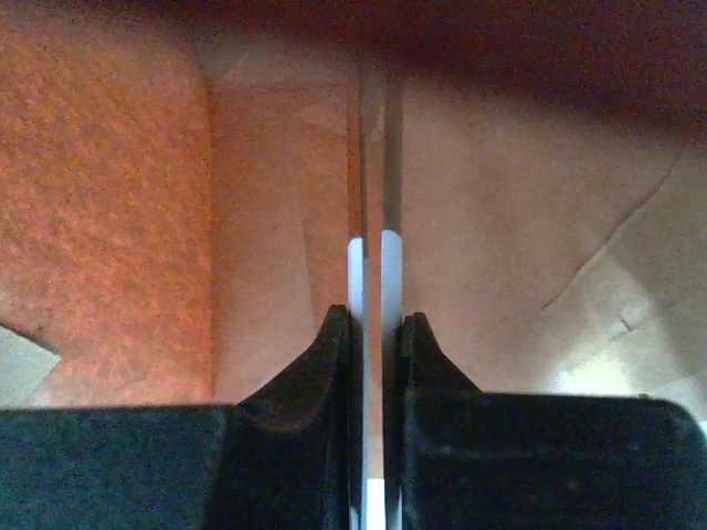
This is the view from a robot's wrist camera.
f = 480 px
viewer distance to the spot at (160,456) (metres):
0.035
measured distance the spot at (160,456) to the spot at (672,188) (metres):
0.129
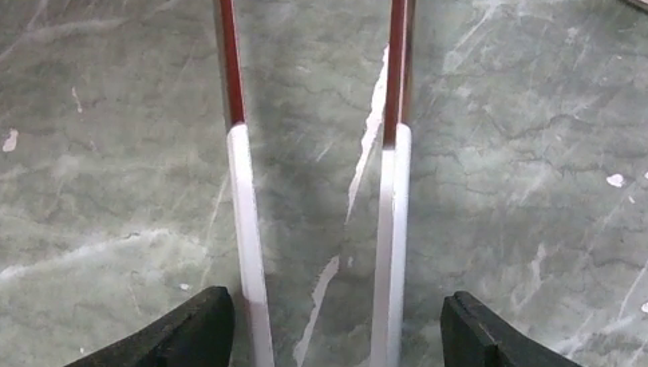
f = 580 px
viewer distance to the spot at (532,162) (metres):
0.161
measured distance the spot at (573,71) to the spot at (221,249) (metres):
0.113
